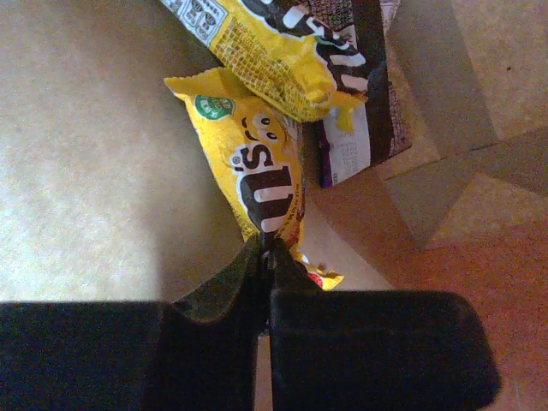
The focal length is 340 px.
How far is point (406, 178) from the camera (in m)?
0.23
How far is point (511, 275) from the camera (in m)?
0.20
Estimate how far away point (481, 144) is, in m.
0.20
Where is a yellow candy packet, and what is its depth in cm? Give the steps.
Pixel: (252, 143)
Edges: (225, 195), (300, 157)
Size in the image = √((300 − 225)² + (195 − 157)²) = 84 px
Physical size ≈ 3.5 cm
Distance from the camera = focal length × physical size / size in the image = 340 × 3.5 / 84 = 14.2 cm
